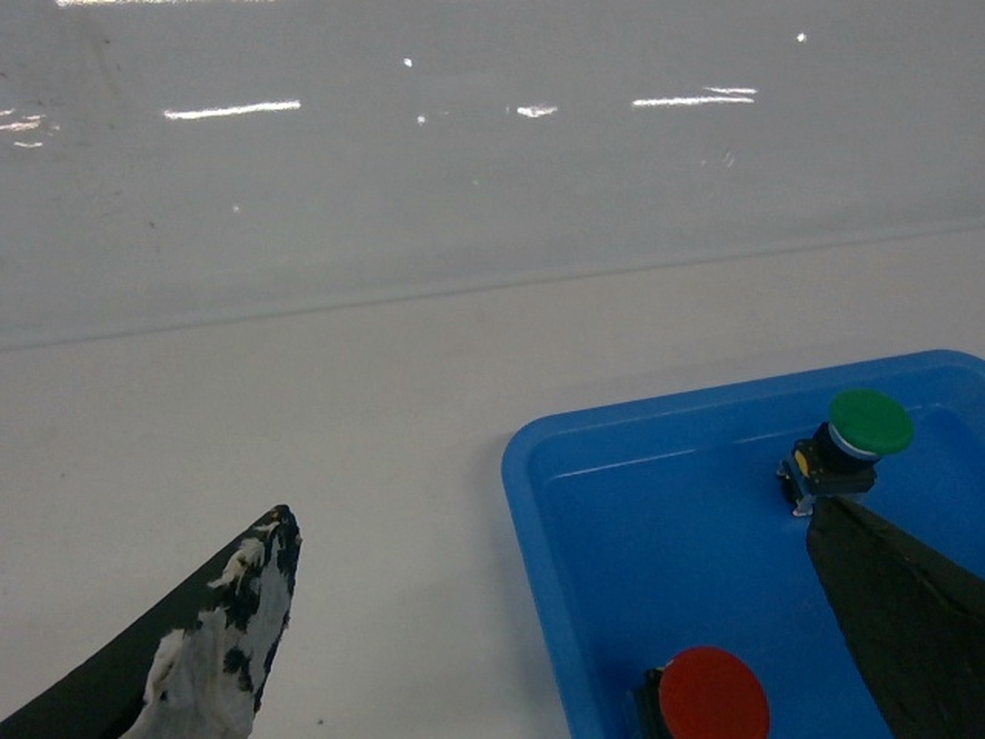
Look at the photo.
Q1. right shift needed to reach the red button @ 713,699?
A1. Yes.

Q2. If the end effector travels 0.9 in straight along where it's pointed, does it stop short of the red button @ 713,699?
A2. Yes.

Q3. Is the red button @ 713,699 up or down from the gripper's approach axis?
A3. Down.

